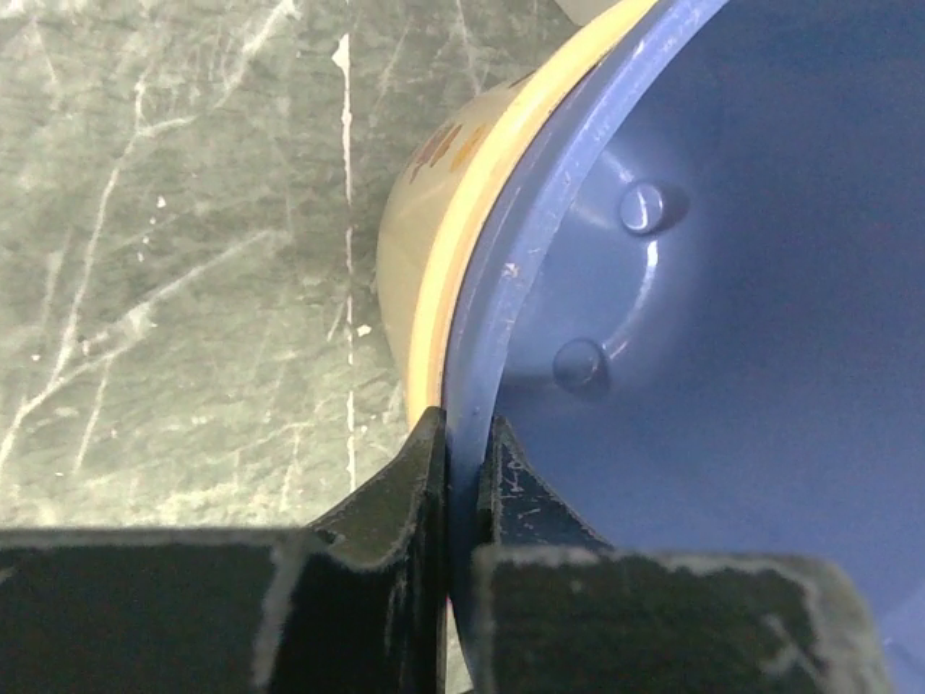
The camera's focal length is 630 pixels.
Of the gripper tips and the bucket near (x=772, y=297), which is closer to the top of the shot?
the bucket near (x=772, y=297)
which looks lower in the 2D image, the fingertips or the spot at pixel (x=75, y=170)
the fingertips
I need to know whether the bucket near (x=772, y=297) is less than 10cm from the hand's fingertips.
no
